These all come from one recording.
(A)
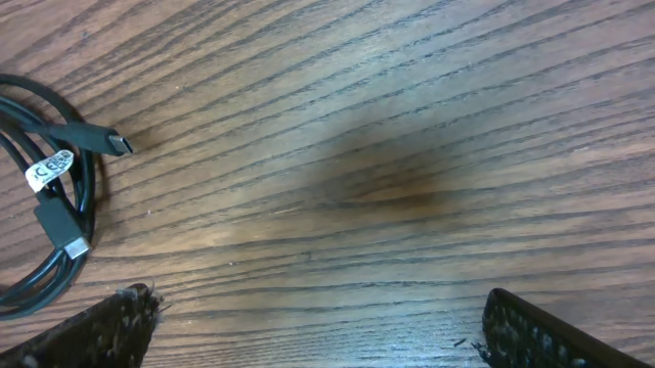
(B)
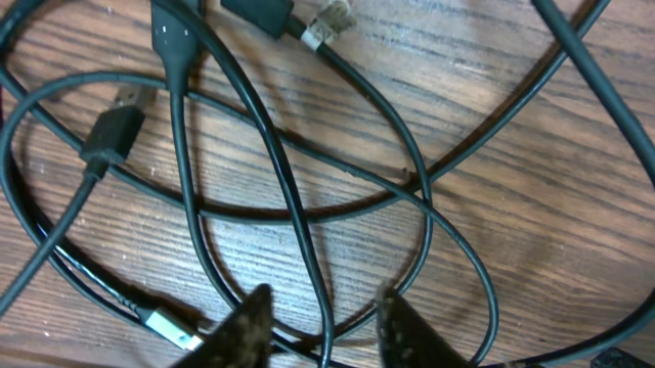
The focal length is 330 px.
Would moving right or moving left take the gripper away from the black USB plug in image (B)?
right
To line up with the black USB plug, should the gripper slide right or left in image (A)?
left
